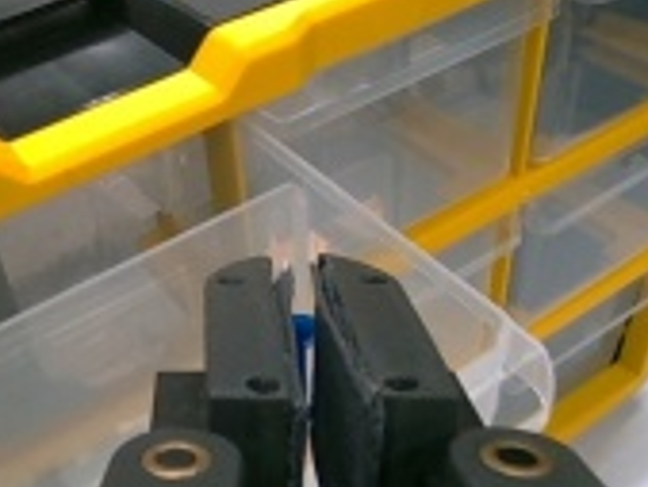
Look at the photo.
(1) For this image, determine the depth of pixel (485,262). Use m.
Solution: 0.327 m
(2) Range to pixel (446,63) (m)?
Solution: 0.253 m
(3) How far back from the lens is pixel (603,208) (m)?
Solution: 0.390 m
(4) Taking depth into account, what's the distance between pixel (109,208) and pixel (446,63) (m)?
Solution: 0.107 m
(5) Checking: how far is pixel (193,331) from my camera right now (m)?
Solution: 0.202 m
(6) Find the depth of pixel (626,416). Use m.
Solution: 0.506 m
